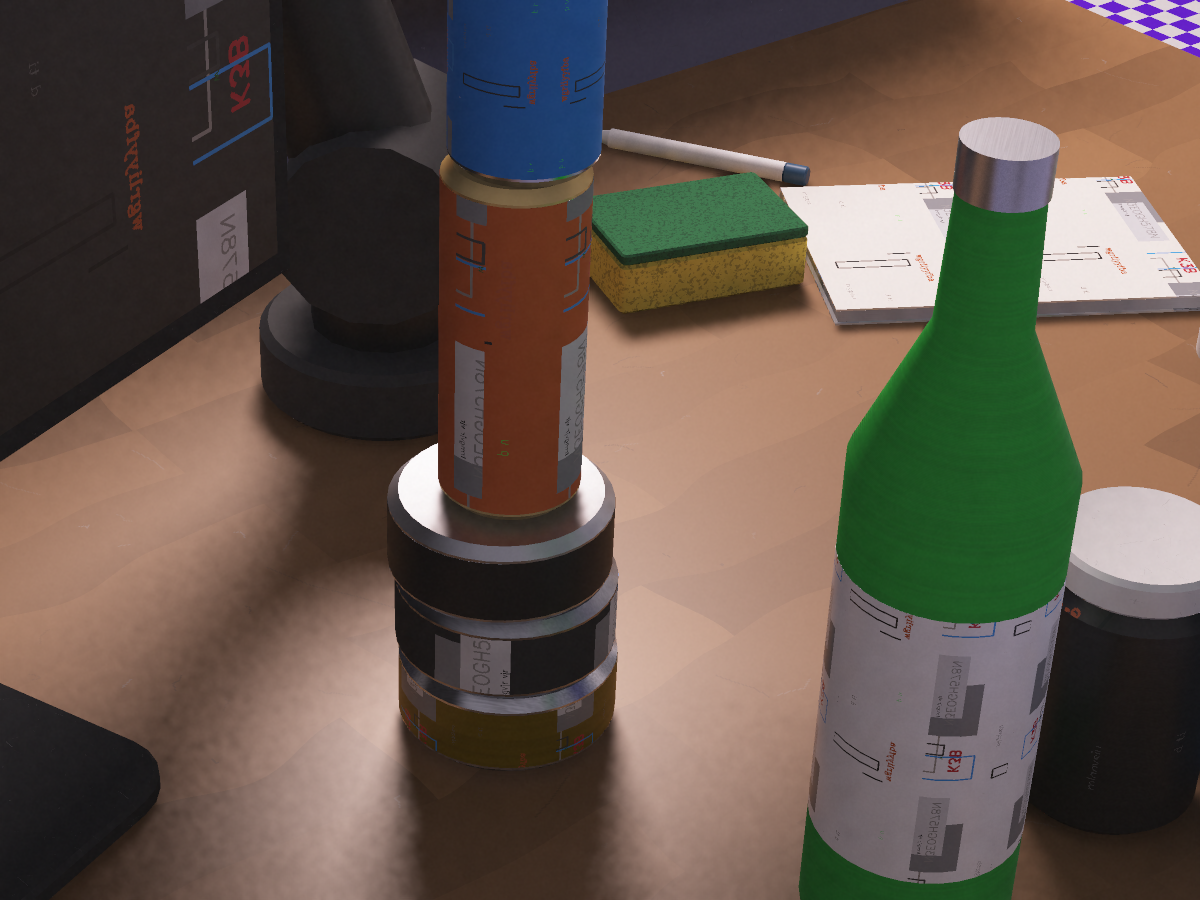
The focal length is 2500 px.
closer: the surface at (x=397, y=463) or the pen at (x=706, y=156): the surface at (x=397, y=463)
camera depth of the jar at (x=1125, y=668): 35.0 inches
Distance (the jar at (x=1125, y=668), the can at (x=512, y=342)): 9.7 inches
